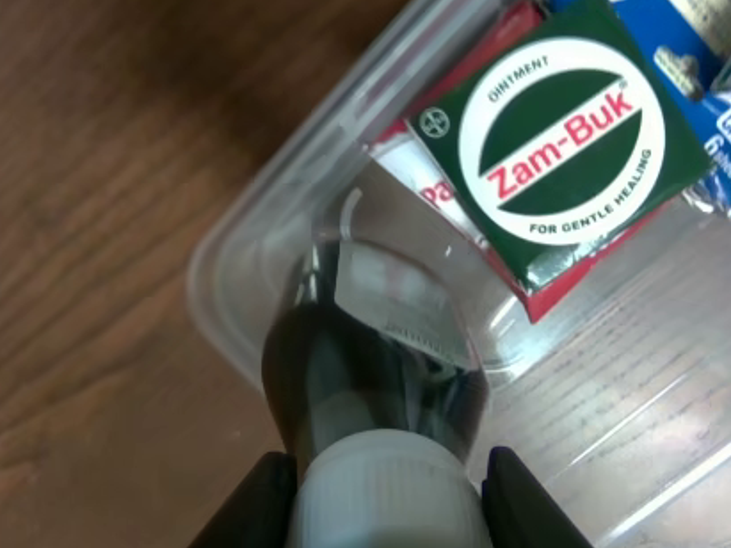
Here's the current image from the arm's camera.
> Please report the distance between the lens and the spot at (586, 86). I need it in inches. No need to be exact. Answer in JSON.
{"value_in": 6}
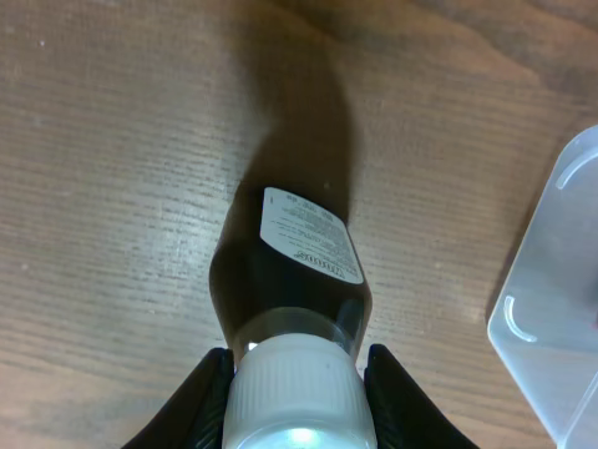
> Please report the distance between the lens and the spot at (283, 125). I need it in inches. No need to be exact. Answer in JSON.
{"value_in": 6}
